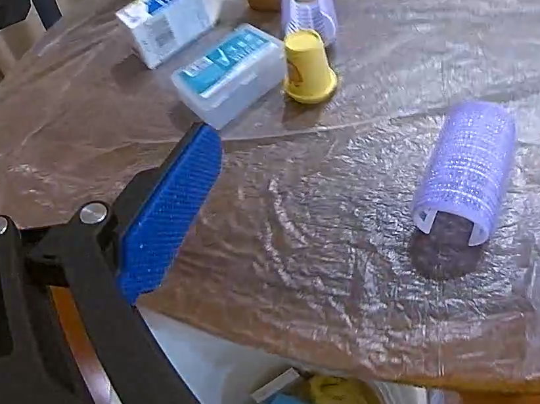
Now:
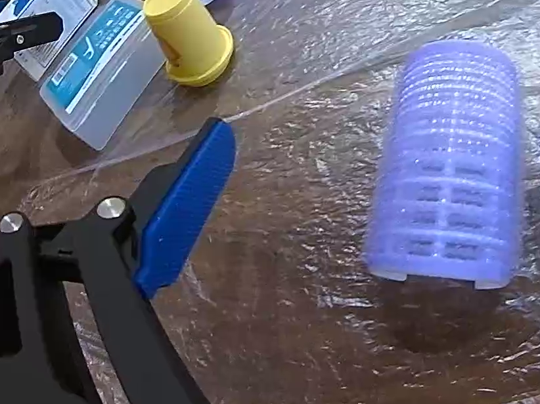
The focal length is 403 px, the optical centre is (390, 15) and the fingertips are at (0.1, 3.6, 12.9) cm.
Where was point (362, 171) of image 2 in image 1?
[413, 171]
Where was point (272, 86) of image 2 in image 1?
[360, 113]
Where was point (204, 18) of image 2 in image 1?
[324, 60]
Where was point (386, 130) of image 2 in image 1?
[432, 150]
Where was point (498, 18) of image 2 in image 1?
[513, 99]
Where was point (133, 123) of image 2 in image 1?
[249, 117]
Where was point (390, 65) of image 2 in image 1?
[440, 115]
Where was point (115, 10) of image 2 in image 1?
[246, 36]
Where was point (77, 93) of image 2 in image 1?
[211, 86]
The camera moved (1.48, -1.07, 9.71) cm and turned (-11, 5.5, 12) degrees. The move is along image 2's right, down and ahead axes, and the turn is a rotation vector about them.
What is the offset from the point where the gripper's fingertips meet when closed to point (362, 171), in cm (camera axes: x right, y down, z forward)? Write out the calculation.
Match in image 1: (413, 171)
Lens distortion: small
Corrected for the turn = (413, 171) rotated by (11, -5.5, -12) degrees = (397, 84)
Parallax in y = 84 - 171 = -87 px
Pixels from centre = 84 - 15 = 69 px
Depth = (focal length * move down - pixels from centre * move ahead) / parallax = (403 * (-1.07) - 69 * 9.71) / (-87) = (-431.21 - 669.99) / (-87) = -1101.2 / (-87) = 12.7 cm
Right of the camera ~ -0.9 cm
Down from the camera ~ 5.2 cm
Offset = (right, down, depth) - fingertips = (-0.9, 5.2, 12.7) - (0.1, 3.6, 12.9) = (-1.0, 1.6, -0.2) cm
Is that point where the fingertips would close? maybe
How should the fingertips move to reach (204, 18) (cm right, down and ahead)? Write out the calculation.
Match in image 1: (324, 60)
Lens distortion: too large to triangulate
Depth ~ 16.4 cm
Right of the camera ~ -8.2 cm
Down from the camera ~ 0.2 cm
Offset = (right, down, depth) - fingertips = (-8.2, 0.2, 16.4) - (0.1, 3.6, 12.9) = (-8.3, -3.4, 3.5) cm
Is that point where the fingertips would close? no
